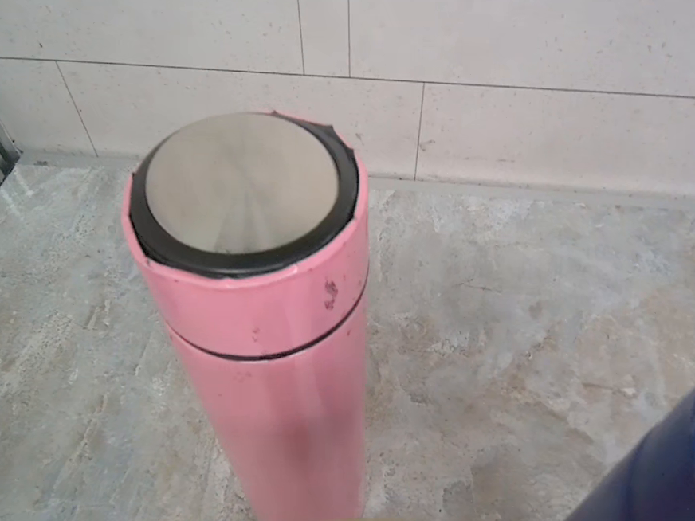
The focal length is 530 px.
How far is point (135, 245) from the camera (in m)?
0.13
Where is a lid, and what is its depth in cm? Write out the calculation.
Pixel: (243, 196)
Opposite edges: (131, 194), (356, 194)
Apparent span = 356 - 131 = 225 px
True span ≈ 5.5 cm
Depth = focal length · true span / apparent span = 530 · 5.5 / 225 = 13.0 cm
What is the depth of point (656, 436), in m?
0.12
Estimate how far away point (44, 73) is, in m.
0.46
